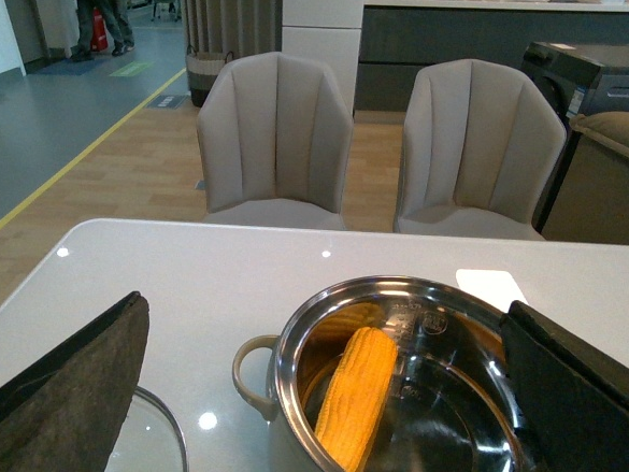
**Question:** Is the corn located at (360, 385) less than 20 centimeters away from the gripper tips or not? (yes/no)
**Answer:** no

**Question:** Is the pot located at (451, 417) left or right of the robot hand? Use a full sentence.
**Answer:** Relative to the end effector, the pot located at (451, 417) falls on the right.

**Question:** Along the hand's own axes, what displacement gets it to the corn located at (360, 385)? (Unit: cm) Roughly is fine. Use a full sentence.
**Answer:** Shift 6 centimeters to the right, 25 centimeters down and 18 centimeters forward.

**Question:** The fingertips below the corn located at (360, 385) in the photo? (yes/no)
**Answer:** No.

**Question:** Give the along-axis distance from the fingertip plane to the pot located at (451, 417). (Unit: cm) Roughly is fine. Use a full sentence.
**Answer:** Looking down the gripper's axis, the fingertips are behind the pot located at (451, 417) by 18 centimeters.

